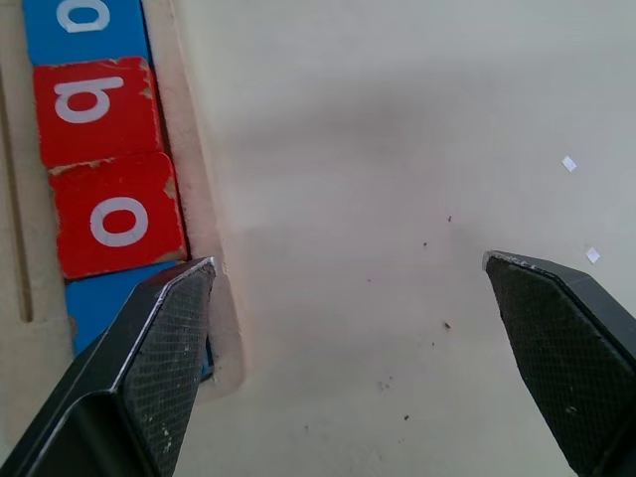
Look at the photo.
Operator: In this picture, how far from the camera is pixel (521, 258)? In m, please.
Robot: 0.089 metres
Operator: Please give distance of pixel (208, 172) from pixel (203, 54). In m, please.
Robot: 0.041 metres
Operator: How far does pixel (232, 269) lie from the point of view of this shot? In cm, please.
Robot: 11.5 centimetres
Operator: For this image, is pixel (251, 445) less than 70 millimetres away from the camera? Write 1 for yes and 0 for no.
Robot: 0
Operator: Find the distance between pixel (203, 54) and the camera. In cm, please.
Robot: 12.7 centimetres
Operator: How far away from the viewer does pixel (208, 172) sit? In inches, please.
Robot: 4.7 inches
